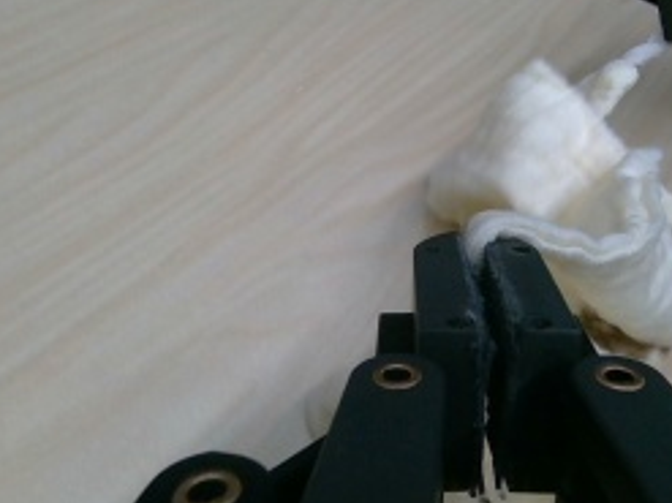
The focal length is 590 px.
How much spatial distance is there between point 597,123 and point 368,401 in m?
0.150

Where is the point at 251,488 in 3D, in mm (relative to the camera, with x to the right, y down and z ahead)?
(-8, 24, 62)

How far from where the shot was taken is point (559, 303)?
0.083 m

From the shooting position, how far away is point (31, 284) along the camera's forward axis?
0.213 m

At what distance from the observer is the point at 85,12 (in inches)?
12.19

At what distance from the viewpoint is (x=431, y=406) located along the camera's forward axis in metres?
0.068

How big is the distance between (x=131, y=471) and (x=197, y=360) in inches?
1.45

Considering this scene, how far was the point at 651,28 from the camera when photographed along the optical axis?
1.092ft

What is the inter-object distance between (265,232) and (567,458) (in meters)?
0.166

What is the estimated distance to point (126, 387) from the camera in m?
0.190

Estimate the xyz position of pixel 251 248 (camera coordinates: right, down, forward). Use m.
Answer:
(-0.030, -0.001, 0.224)

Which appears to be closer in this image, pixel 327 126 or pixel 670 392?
pixel 670 392

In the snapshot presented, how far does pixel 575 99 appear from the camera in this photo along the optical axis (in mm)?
185

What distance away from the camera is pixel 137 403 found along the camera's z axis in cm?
18.8

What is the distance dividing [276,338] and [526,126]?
0.108m

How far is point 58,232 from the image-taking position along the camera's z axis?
22.6 centimetres

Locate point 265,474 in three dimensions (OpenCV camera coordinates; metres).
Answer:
(-0.007, 0.023, 0.063)

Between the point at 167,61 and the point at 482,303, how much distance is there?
238mm

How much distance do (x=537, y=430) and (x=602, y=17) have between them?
335 mm

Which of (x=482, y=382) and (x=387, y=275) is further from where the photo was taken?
(x=387, y=275)

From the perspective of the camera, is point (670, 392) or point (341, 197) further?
point (341, 197)

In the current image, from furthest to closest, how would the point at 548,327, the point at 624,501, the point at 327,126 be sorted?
the point at 327,126
the point at 548,327
the point at 624,501

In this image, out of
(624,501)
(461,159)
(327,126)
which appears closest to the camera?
(624,501)
